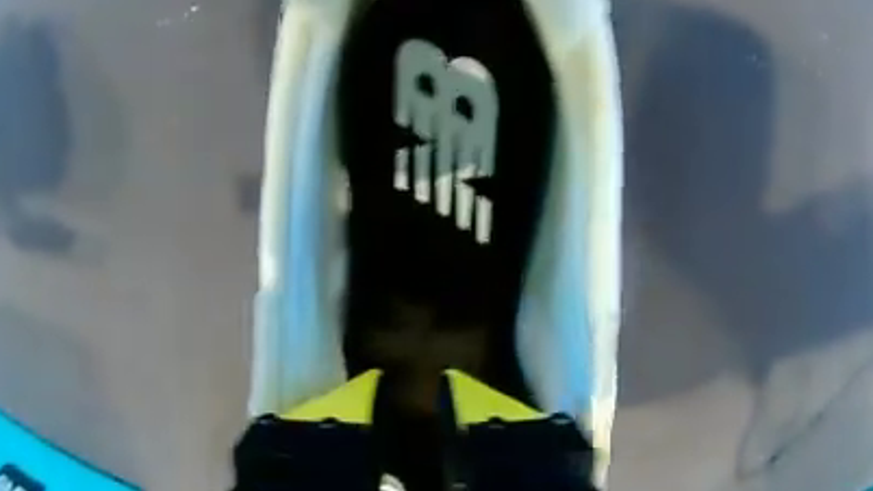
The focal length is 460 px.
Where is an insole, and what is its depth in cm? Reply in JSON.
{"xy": [446, 83], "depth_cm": 12.6}
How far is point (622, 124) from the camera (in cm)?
16.3
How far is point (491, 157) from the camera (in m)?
0.130
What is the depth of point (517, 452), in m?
0.078
